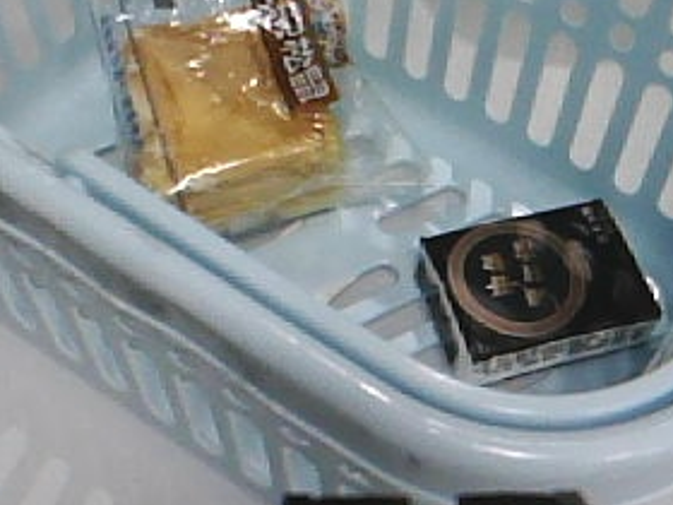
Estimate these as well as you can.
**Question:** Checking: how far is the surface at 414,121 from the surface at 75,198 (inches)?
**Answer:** Approx. 10.3 inches

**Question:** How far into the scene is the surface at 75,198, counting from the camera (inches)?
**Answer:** Approx. 9.2 inches

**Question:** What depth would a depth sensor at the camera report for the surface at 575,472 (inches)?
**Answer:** Approx. 8.1 inches

